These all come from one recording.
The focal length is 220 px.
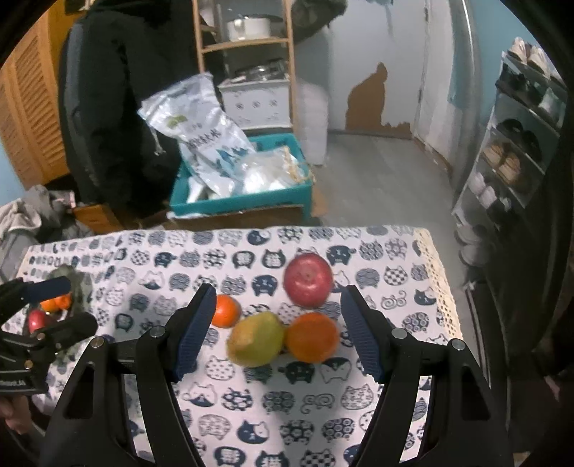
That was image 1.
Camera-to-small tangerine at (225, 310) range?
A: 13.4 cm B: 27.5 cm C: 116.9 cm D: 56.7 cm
B
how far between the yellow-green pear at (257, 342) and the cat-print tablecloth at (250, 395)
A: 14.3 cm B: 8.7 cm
B
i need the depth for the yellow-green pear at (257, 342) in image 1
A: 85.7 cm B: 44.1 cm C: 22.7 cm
C
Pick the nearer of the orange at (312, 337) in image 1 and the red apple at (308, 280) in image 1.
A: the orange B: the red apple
A
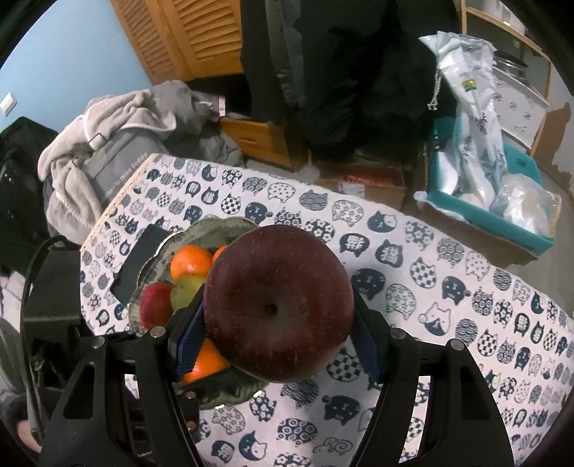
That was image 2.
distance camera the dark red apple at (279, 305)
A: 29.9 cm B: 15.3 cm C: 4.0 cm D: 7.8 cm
D
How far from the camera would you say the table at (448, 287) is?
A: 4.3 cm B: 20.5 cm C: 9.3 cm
B
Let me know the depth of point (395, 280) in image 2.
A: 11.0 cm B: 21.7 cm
B
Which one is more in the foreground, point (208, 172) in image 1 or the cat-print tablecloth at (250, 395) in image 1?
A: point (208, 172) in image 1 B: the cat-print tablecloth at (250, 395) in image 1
B
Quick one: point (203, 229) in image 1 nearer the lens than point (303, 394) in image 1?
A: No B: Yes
A
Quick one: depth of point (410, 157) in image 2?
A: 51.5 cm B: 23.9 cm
A
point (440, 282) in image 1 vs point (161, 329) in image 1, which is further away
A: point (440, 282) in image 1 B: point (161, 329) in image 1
A
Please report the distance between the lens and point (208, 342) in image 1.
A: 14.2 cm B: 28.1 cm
B
